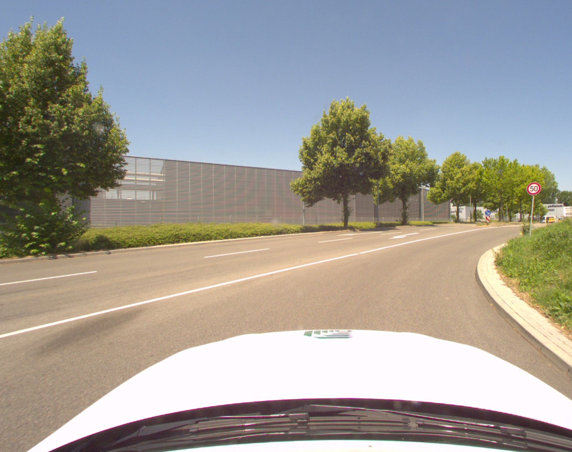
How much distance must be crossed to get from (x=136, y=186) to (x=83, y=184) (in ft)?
62.5

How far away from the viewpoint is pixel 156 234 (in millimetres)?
18377

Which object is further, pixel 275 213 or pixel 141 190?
pixel 275 213

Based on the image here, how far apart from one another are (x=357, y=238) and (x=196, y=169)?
23.4m

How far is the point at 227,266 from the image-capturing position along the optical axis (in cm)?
905

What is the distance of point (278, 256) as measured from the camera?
10703mm

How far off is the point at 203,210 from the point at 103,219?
9013 millimetres

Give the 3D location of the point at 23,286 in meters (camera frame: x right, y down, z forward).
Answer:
(-5.67, 1.30, 7.41)

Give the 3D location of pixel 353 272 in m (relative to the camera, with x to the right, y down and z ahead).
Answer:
(1.77, 1.19, 7.57)

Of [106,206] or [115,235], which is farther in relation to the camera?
[106,206]

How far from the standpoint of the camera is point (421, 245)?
13017mm

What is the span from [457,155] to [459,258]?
38107 millimetres

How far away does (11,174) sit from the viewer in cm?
1064

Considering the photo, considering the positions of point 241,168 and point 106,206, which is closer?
point 106,206

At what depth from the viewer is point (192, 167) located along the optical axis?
112 feet

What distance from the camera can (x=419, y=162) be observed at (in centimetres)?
2914

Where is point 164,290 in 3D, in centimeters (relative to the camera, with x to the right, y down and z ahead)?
(-237, 128, 640)

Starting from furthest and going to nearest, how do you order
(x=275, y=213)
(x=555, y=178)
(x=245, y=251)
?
(x=555, y=178) > (x=275, y=213) > (x=245, y=251)

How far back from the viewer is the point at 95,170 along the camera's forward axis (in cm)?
1294

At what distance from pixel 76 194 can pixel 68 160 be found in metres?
1.71

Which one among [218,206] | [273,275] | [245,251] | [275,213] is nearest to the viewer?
[273,275]

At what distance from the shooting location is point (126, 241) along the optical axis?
55.7 feet

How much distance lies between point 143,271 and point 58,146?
257 inches
